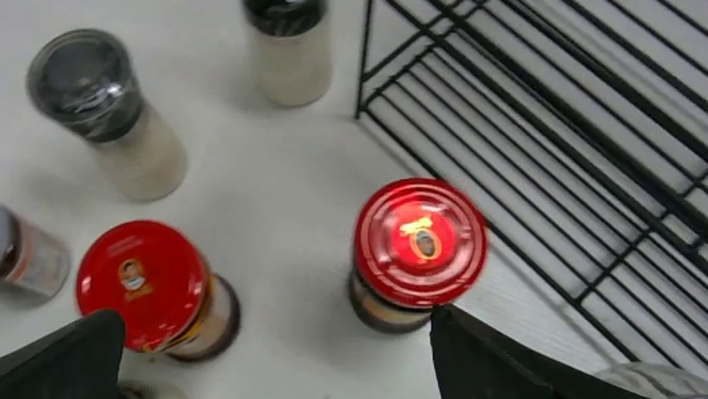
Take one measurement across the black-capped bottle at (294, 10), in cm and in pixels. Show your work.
Actual span ≈ 5.5 cm
Edge pixels: (245, 16), (327, 7)
Apparent span = √((327 - 245)² + (16 - 7)²) = 82 px
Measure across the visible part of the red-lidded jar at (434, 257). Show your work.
Actual span ≈ 6.3 cm
Edge pixels: (352, 249), (483, 263)
Apparent span = √((483 - 352)² + (263 - 249)²) = 132 px
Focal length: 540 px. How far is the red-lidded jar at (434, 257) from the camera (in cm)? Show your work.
Depth = focal length · actual span / apparent span = 540 · 6.3 / 132 = 25.8 cm
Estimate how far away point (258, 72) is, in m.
0.404
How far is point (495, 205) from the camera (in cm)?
39.9
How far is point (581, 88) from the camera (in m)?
0.417
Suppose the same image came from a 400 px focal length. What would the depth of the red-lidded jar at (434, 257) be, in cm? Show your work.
Depth = focal length · actual span / apparent span = 400 · 6.3 / 132 = 19.1 cm
